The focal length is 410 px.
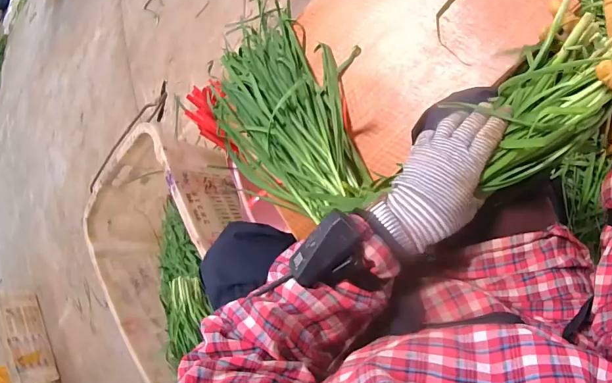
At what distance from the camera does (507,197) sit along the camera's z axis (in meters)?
0.38

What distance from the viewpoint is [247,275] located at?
0.56 m

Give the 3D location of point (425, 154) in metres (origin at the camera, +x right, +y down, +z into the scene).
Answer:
(0.113, -0.035, 0.371)

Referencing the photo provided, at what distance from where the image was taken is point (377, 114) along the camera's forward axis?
24.35 inches

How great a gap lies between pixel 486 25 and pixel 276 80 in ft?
1.18

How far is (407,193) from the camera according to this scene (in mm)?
369

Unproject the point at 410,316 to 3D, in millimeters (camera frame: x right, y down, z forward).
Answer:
(95, 124, 376)

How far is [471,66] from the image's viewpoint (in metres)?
0.54

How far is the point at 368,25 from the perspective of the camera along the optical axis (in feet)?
2.05

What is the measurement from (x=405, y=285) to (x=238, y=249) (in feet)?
0.90

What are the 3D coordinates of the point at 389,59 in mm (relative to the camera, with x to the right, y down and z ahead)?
(126, -207, 603)

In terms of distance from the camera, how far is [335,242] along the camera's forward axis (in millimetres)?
337

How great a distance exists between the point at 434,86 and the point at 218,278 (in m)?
0.43

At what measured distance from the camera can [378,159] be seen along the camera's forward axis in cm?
61.6

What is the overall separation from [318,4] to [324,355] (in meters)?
0.58

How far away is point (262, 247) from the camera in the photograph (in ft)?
1.98
